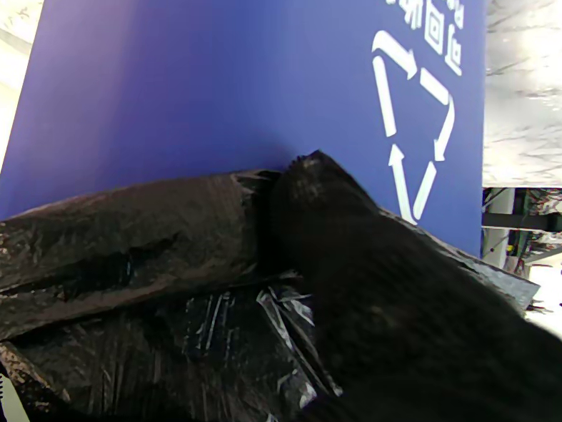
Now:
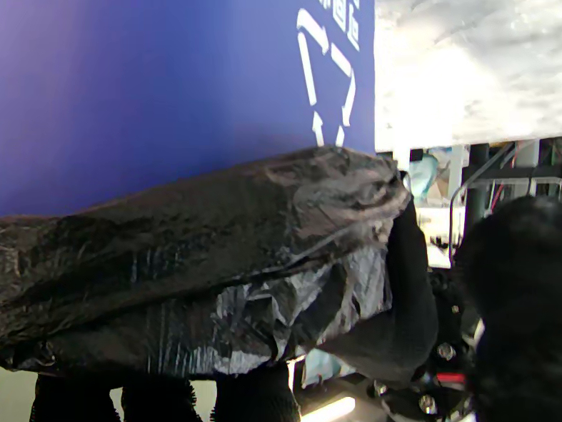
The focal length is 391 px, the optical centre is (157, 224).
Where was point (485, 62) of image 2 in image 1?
[499, 110]
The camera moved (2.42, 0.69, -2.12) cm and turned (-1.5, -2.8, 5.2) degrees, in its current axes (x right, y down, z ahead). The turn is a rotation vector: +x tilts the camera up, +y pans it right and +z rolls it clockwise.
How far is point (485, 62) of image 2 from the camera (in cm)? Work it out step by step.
Same point in image 1: (499, 110)
Lens distortion: too large to triangulate
Estimated depth ≈ 42.9 cm
